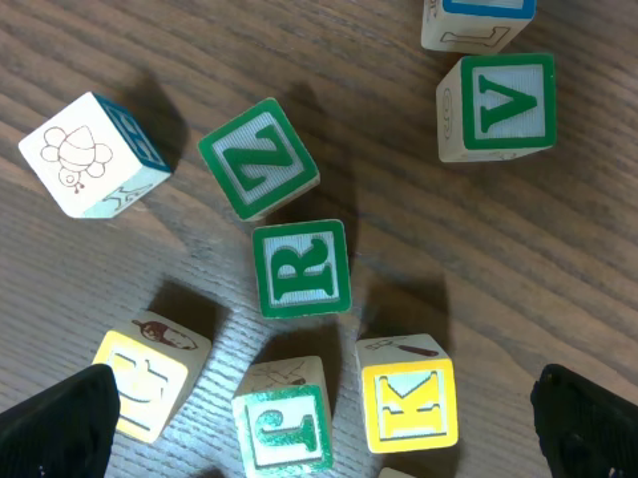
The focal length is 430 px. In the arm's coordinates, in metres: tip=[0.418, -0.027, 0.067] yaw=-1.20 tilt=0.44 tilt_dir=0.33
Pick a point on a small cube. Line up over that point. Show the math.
Small cube: at (403, 363)
Going straight down, the gripper lands at: (316, 321)
Error right in the image ≈ 0.028 m
Error up in the image ≈ -0.007 m
Image right, in the arm's axes = (cos(yaw), sin(yaw)) = (cos(-1.20), sin(-1.20)) = (0.362, -0.932)
Image up, in the arm's axes = (-sin(yaw), cos(yaw)) = (0.932, 0.362)
Move = error right × image right + error up × image up = 0.028 × (0.362, -0.932) + (-0.007) × (0.932, 0.362) = (0.004, -0.029) m
Goal = tip + move = (0.418, -0.027) + (0.004, -0.029) = (0.422, -0.056) m
Distance to move = √(0.004² + (-0.029)²) = 0.029 m
Lined up before moving (within 0.02 m)? 0.029 ≥ 0.02, so no
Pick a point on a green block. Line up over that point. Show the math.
Green block: at (299, 250)
Going straight down, the gripper lands at: (316, 321)
Error right in the image ≈ -0.006 m
Error up in the image ≈ 0.029 m
Image right, in the arm's axes = (cos(yaw), sin(yaw)) = (cos(-1.20), sin(-1.20)) = (0.362, -0.932)
Image up, in the arm's axes = (-sin(yaw), cos(yaw)) = (0.932, 0.362)
Move = error right × image right + error up × image up = -0.006 × (0.362, -0.932) + 0.029 × (0.932, 0.362) = (0.025, 0.016) m
Goal = tip + move = (0.418, -0.027) + (0.025, 0.016) = (0.443, -0.011) m
Distance to move = √(0.025² + 0.016²) = 0.030 m
Lined up before moving (within 0.02 m)? 0.030 ≥ 0.02, so no
